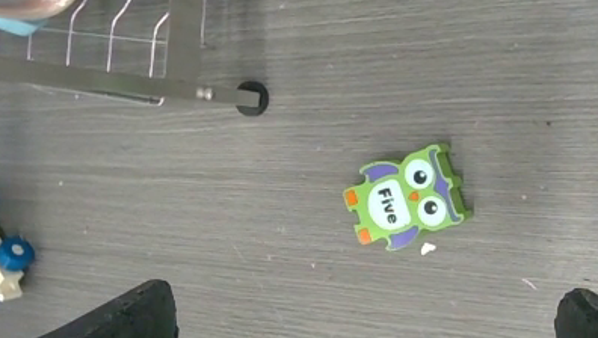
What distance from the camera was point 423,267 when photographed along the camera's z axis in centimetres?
40.2

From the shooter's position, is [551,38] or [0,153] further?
[0,153]

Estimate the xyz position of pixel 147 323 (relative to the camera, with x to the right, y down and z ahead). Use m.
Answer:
(-0.030, 0.031, 0.133)

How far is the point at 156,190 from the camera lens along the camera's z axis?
1.668ft

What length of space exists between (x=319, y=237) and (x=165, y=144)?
0.468 feet

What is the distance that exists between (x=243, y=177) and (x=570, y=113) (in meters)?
0.224

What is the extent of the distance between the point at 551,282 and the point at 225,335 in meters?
0.241

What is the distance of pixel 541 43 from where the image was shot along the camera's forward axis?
359 mm

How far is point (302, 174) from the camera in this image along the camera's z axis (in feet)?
1.452

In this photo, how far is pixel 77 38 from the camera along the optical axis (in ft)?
1.757

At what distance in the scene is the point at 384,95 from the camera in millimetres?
410

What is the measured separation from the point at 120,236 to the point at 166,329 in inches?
15.80

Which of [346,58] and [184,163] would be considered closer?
[346,58]

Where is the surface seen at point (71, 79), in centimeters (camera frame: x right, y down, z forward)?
(-10.1, -4.0, 31.1)

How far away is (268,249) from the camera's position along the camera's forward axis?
1.511 feet

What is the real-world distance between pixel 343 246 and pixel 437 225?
0.077 m

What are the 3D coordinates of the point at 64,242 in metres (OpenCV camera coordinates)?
(-0.192, 0.062, 0.562)

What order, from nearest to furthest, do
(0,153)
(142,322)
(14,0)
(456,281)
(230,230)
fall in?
(142,322)
(456,281)
(14,0)
(230,230)
(0,153)

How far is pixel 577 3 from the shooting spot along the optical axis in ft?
1.143

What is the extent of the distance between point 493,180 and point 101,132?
31.0cm

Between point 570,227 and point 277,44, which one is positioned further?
point 277,44

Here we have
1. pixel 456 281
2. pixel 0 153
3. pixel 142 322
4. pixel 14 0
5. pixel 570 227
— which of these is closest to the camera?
pixel 142 322

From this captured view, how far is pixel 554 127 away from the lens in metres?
0.357
